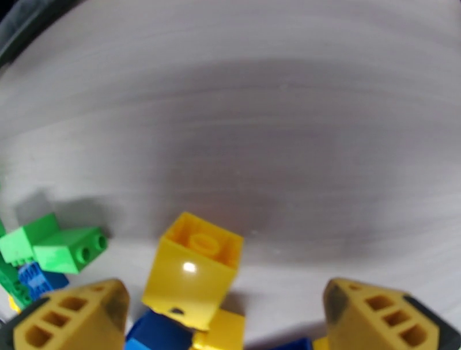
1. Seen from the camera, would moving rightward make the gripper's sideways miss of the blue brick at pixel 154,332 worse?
yes
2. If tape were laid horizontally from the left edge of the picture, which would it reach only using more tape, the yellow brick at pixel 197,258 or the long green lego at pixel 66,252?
the yellow brick
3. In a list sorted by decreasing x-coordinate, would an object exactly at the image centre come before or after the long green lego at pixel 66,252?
before
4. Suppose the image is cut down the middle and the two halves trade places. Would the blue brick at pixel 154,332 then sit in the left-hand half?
no
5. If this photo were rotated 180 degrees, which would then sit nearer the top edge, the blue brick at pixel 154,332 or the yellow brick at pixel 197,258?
the blue brick
